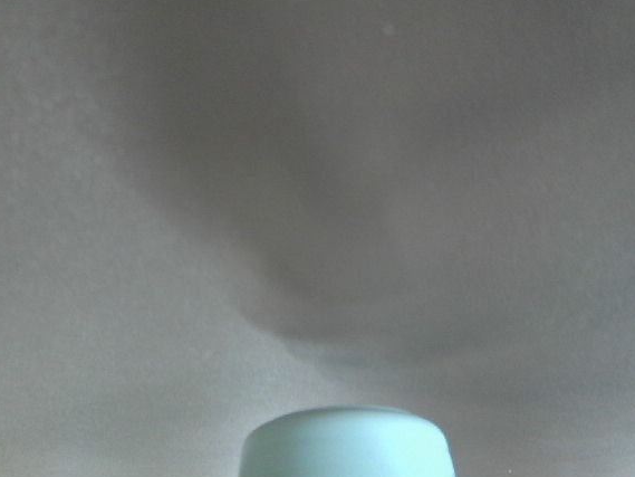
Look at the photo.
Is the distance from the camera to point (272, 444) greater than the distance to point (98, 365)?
Nope.
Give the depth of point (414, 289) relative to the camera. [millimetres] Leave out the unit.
117
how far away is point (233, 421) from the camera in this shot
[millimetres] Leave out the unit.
214
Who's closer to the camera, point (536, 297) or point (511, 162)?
point (511, 162)
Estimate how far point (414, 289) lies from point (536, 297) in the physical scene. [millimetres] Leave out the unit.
31
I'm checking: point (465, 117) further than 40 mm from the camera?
Yep.
